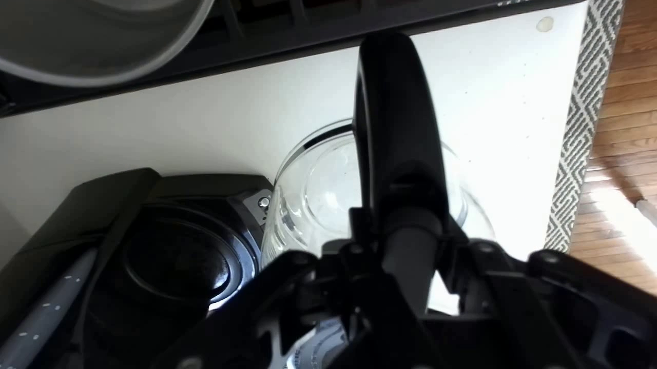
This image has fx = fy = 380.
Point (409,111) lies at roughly 15 centimeters from the camera.
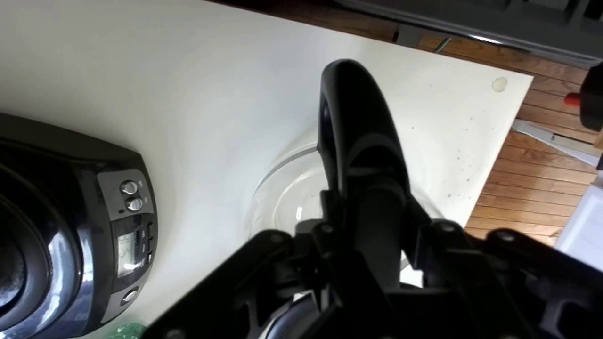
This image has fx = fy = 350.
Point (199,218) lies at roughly 29 centimeters from the camera.
